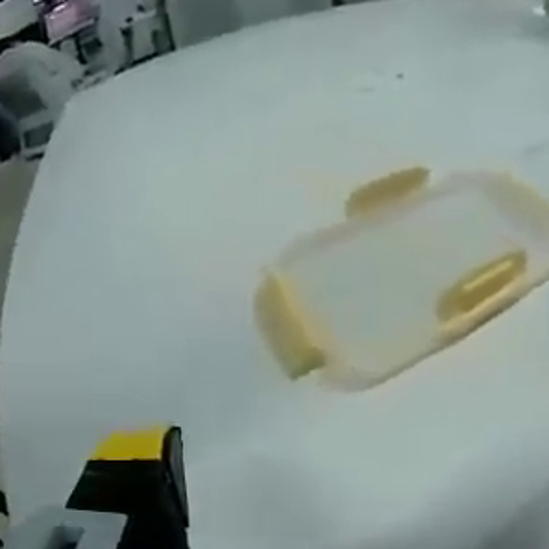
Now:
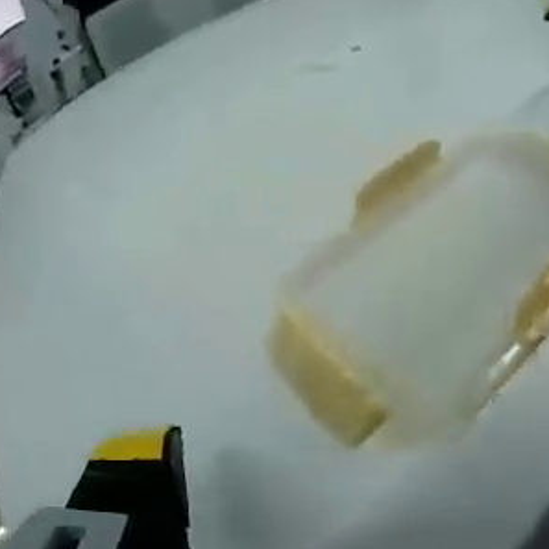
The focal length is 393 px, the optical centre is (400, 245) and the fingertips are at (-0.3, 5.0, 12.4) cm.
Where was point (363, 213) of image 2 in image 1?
[348, 216]
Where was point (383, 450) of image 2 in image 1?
[318, 387]
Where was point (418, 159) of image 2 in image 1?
[405, 181]
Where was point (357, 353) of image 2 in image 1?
[316, 314]
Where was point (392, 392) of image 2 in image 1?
[334, 347]
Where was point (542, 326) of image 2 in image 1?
[461, 323]
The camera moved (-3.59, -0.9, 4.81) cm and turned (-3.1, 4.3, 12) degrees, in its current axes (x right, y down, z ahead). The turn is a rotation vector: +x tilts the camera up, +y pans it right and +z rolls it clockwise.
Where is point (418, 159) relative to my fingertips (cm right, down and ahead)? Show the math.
Same point in image 1: (405, 181)
Lens distortion: small
With the camera's turn undone = (405, 181) rotated by (3.1, -4.3, -12) degrees = (360, 162)
Shift in x = 360 - 418 = -58 px
Pixels from centre = 360 - 400 = -40 px
Depth = (focal length * move right - pixels from centre * move ahead) / shift = (393 * (-3.59) - (-40) * 4.81) / (-58) = (-1410.87 - (-192.4)) / (-58) = -1218.47 / (-58) = 21.0 cm
Right of the camera = (x - centre x) * depth / focal length = (418 - 400) * 21.0 / 393 = 1.0 cm
Down from the camera = (y - centre y) * depth / focal length = (159 - 245) * 21.0 / 393 = -4.6 cm
From the fingertips = (right, down, depth) - fingertips = (1.0, -4.6, 21.0) - (-0.3, 5.0, 12.4) = (1.3, -9.6, 8.6) cm
If I closed now, would that point be between the fingertips? no
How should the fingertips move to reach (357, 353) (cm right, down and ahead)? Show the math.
Same point in image 1: (316, 314)
Lens distortion: small
With the camera's turn undone = (316, 314) rotated by (3.1, -4.3, -12) degrees = (300, 313)
Shift in x = 300 - 357 = -57 px
Pixels from centre = 300 - 400 = -100 px
Depth = (focal length * move right - pixels from centre * move ahead) / shift = (393 * (-3.59) - (-100) * 4.81) / (-57) = (-1410.87 - (-481)) / (-57) = -929.87 / (-57) = 16.3 cm
Right of the camera = (x - centre x) * depth / focal length = (357 - 400) * 16.3 / 393 = -1.8 cm
Down from the camera = (y - centre y) * depth / focal length = (353 - 245) * 16.3 / 393 = 4.5 cm
From the fingertips = (right, down, depth) - fingertips = (-1.8, 4.5, 16.3) - (-0.3, 5.0, 12.4) = (-1.5, -0.5, 3.9) cm
If I closed now, would that point be between the fingertips? no
